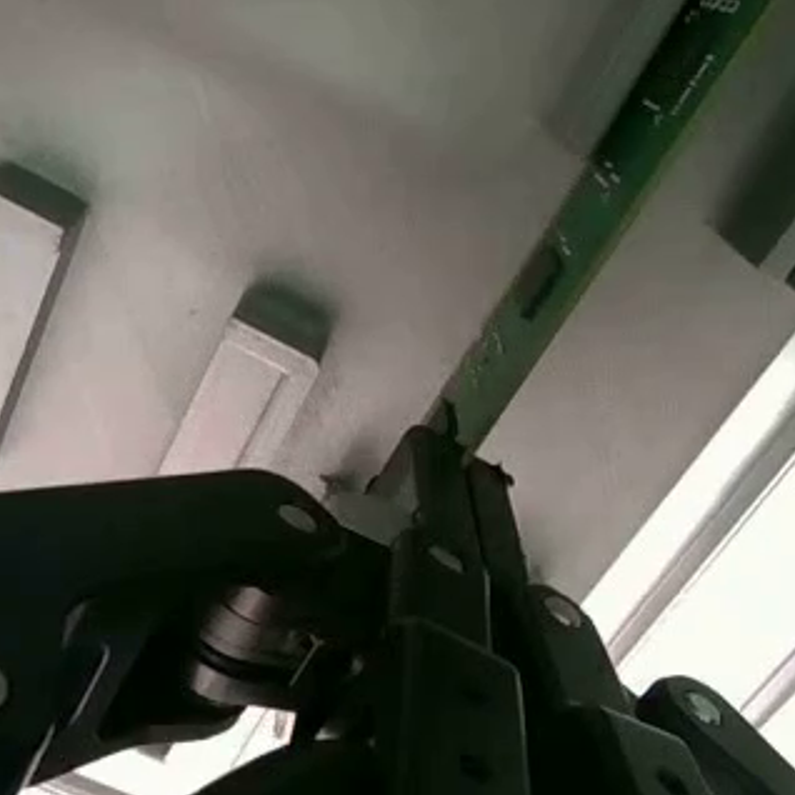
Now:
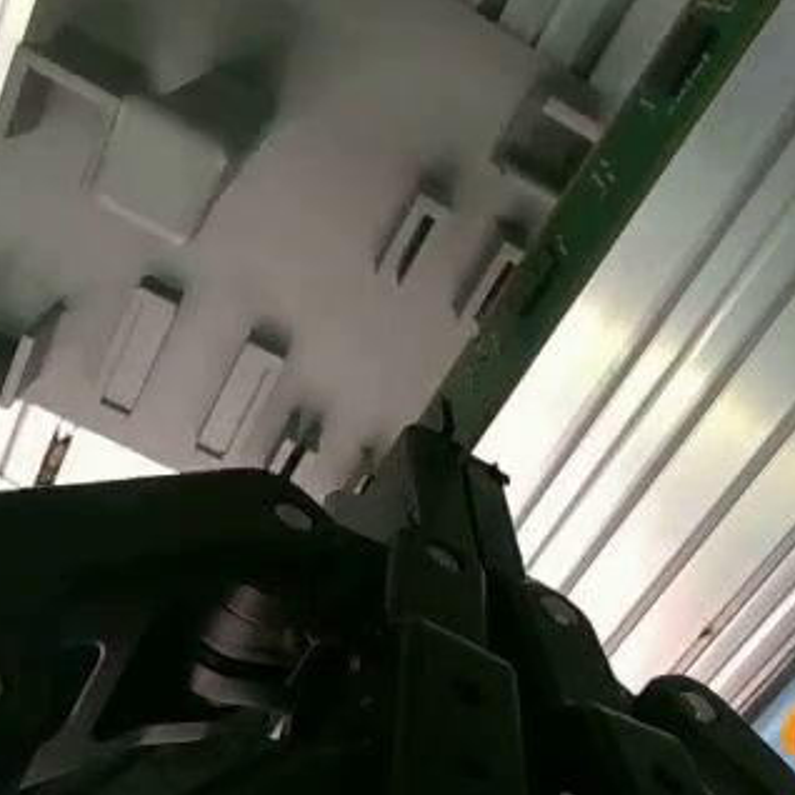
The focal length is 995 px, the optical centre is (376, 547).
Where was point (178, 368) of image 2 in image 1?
[81, 379]
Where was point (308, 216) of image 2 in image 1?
[381, 5]
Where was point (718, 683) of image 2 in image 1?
out of view
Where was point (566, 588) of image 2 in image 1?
out of view
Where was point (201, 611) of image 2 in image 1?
on the gripper
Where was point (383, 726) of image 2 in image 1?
on the gripper
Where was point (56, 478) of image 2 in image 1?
out of view
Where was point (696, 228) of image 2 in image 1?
out of view
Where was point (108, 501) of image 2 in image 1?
on the gripper
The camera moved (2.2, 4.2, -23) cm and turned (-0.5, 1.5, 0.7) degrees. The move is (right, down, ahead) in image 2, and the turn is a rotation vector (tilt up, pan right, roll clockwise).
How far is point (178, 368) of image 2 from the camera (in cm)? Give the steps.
Same point in image 1: (81, 379)
Lens distortion: small
Without the rotation = (81, 379) rotated by (0.5, -1.5, -0.7) degrees = (50, 372)
Disparity in x = 50 - 178 = -128 px
Pixels from centre = 50 - 376 = -326 px
Depth = (focal length * move right - pixels from centre * move ahead) / disparity = (995 * 2.2 - (-326) * (-23)) / (-128) = (2189 - 7498) / (-128) = -5309 / (-128) = 41.5 cm
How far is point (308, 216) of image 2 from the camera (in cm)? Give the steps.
Same point in image 1: (381, 5)
Lens distortion: small
Without the rotation = (381, 5) rotated by (0.5, -1.5, -0.7) degrees = (348, -6)
Disparity in y = -6 - 216 = -222 px
Pixels from centre = -6 - 547 = -553 px
Depth = (focal length * move down - pixels from centre * move ahead) / disparity = (995 * 4.2 - (-553) * (-23)) / (-222) = (4179 - 12719) / (-222) = -8540 / (-222) = 38.5 cm
